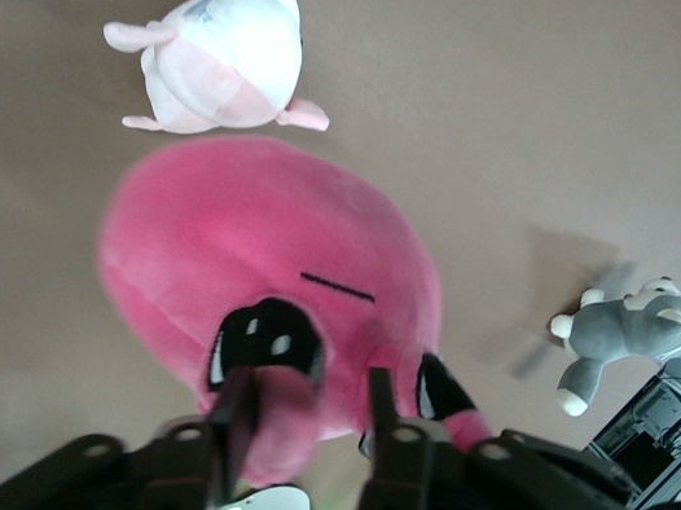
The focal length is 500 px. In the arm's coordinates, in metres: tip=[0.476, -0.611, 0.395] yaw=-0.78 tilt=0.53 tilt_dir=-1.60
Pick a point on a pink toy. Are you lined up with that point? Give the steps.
Pink toy: pixel (250, 254)
Spot straight below the gripper: (310, 414)
Gap right in the picture ~ -0.004 m
Gap up in the picture ~ 0.031 m
Picture right, in the arm's axes = (cos(yaw), sin(yaw)) = (cos(-0.78), sin(-0.78)) = (0.711, -0.703)
Picture up, in the arm's axes = (-sin(yaw), cos(yaw)) = (0.703, 0.711)
Move = gap right * picture right + gap up * picture up = -0.004 * (0.711, -0.703) + 0.031 * (0.703, 0.711) = (0.019, 0.025) m
New position = tip + move = (0.476, -0.611) + (0.019, 0.025) = (0.495, -0.586) m
Distance to move = sqrt(0.019**2 + 0.025**2) = 0.031 m
Lined up (within 0.02 m)? 0.031 >= 0.02, so no
